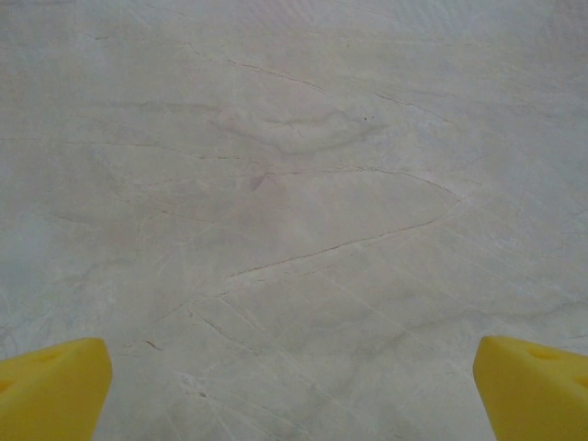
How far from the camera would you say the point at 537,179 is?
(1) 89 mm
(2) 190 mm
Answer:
(2) 190 mm
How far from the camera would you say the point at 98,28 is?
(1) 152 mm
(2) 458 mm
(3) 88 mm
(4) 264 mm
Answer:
(4) 264 mm
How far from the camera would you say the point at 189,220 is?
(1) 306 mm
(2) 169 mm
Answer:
(2) 169 mm
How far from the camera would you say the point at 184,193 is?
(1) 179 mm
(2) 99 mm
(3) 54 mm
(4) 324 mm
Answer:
(1) 179 mm
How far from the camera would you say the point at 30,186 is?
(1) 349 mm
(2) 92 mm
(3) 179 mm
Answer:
(3) 179 mm
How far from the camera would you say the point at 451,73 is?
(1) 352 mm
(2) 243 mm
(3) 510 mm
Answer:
(2) 243 mm
